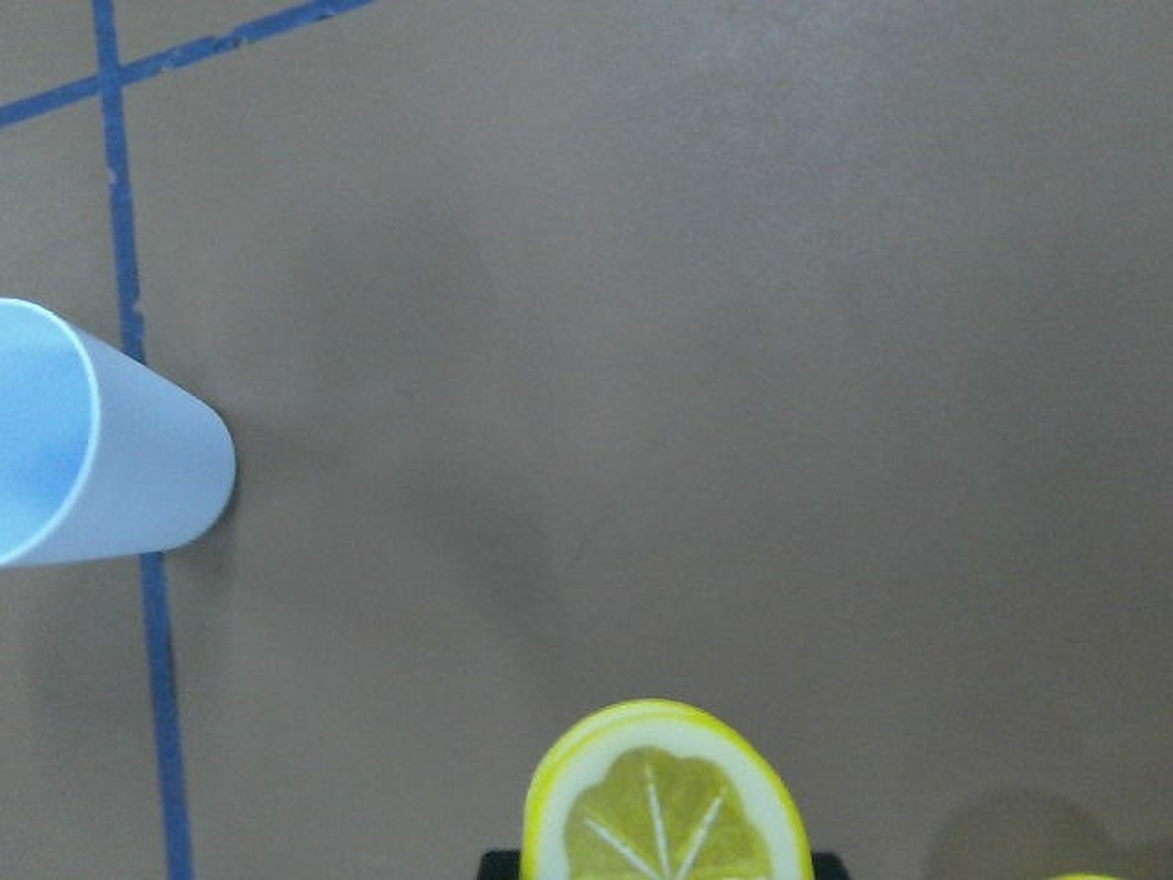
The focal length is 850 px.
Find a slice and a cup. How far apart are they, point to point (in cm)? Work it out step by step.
Slice: at (649, 792), depth ~ 13.1 cm
Cup: at (116, 462), depth ~ 23.8 cm
Offset in the image plane ~ 15.0 cm
Depth offset = 23.8 - 13.1 = 10.7 cm
Straight-line distance = sqrt(offset in the image plane**2 + depth offset**2) = sqrt(15.0**2 + 10.7**2) = 18.4 cm
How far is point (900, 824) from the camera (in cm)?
24.8
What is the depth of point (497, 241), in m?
0.305
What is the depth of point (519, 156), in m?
0.309
